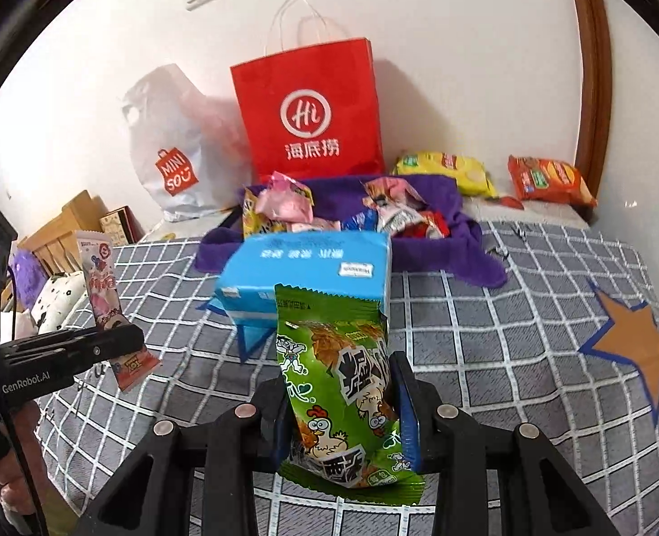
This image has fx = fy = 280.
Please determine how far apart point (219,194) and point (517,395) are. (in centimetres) 54.7
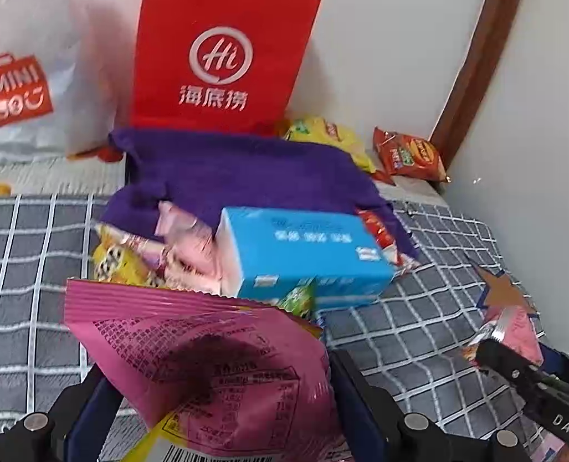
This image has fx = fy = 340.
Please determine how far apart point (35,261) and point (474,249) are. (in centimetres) 64.4
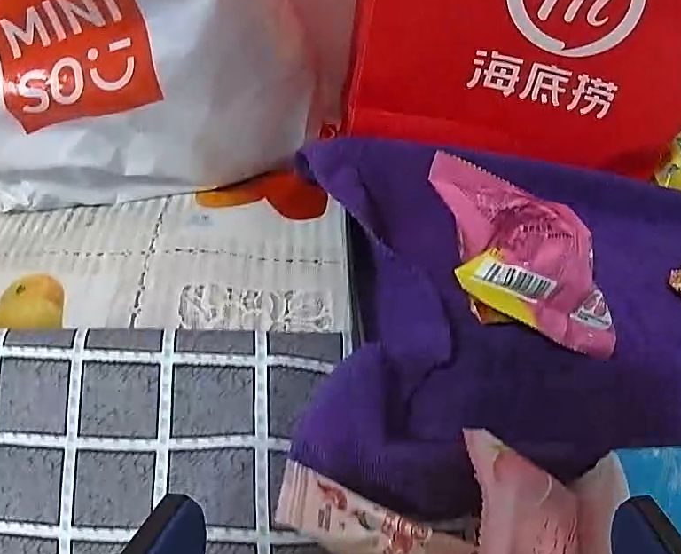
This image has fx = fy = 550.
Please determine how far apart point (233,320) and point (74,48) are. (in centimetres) 16.5
